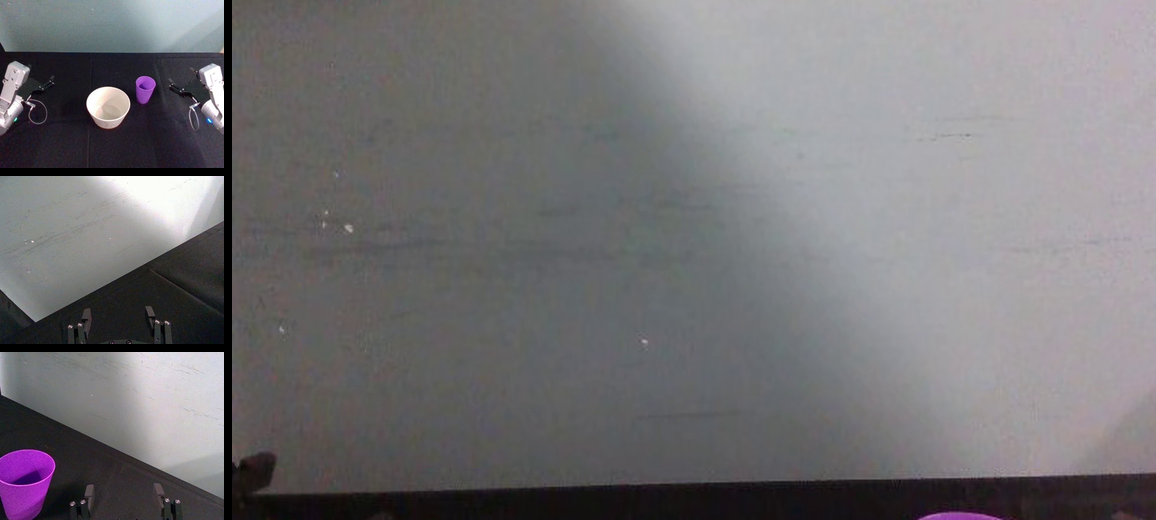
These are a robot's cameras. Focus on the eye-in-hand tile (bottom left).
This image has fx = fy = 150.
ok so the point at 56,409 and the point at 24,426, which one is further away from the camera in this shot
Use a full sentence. As for the point at 56,409 and the point at 24,426, the farther away is the point at 56,409.
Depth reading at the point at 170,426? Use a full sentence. The point at 170,426 is at a depth of 64.9 centimetres.
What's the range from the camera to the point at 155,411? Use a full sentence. By my estimate, the point at 155,411 is 64.6 centimetres from the camera.
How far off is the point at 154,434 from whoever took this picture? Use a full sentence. The point at 154,434 is at a depth of 68.8 centimetres.
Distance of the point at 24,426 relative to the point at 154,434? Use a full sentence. The actual distance between the point at 154,434 and the point at 24,426 is close to 52.7 centimetres.
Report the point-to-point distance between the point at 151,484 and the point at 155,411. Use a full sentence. As the crow flies, the point at 151,484 to the point at 155,411 is 38.9 centimetres.
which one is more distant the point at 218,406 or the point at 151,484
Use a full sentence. As for the point at 218,406 and the point at 151,484, the farther away is the point at 218,406.
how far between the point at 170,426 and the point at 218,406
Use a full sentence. The estimated distance from the point at 218,406 to the point at 170,426 is 18.9 centimetres.
